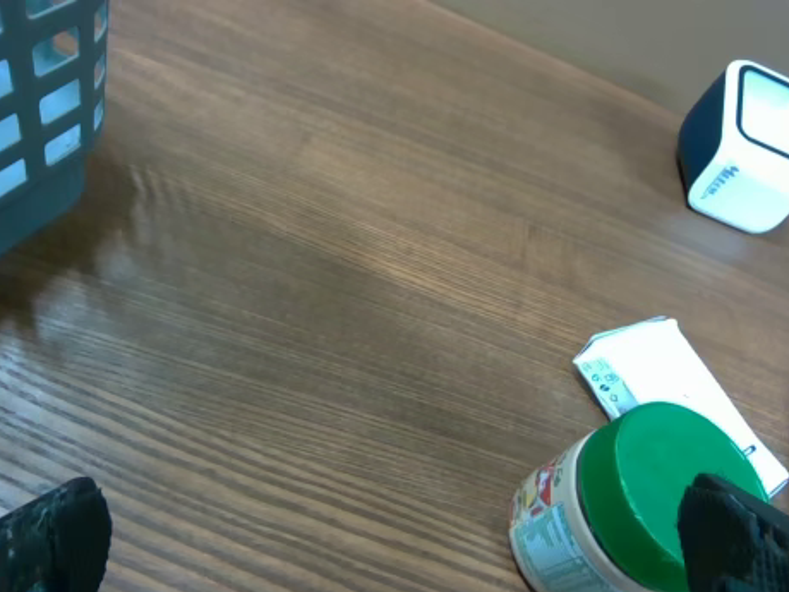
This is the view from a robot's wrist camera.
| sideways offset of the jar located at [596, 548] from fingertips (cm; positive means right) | 7 |
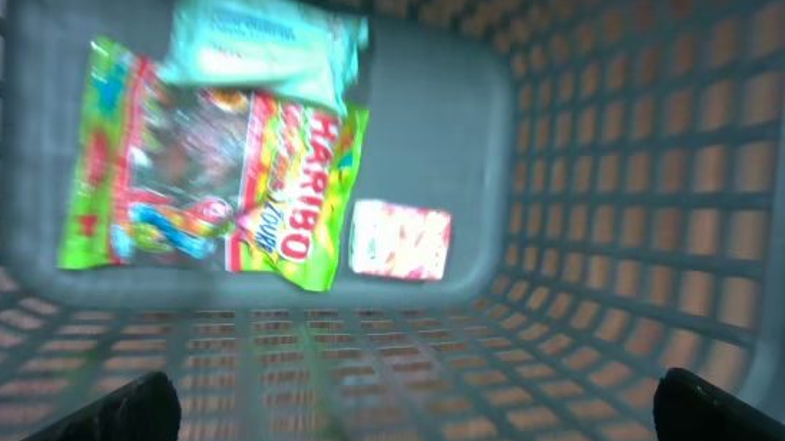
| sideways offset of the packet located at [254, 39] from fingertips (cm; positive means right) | -11 |
